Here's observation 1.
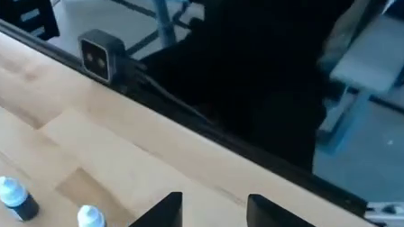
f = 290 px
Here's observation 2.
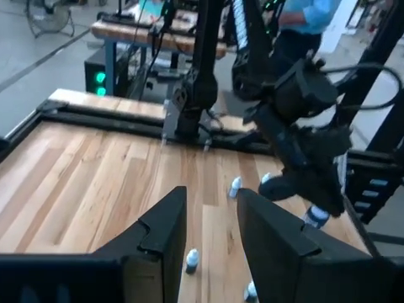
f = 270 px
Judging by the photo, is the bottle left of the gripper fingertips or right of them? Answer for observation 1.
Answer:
Left
